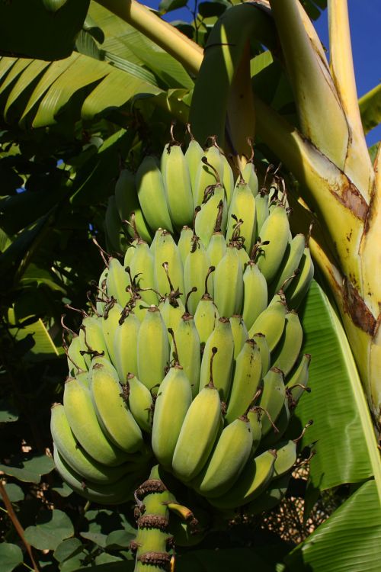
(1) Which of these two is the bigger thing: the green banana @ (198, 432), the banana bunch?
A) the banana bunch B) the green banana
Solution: A)
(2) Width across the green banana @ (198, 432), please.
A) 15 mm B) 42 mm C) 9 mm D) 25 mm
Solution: B)
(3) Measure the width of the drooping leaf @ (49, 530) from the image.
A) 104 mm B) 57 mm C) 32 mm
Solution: B)
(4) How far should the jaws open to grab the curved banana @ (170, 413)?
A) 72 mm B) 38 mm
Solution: B)
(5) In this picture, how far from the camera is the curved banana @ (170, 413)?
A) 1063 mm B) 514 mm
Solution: A)
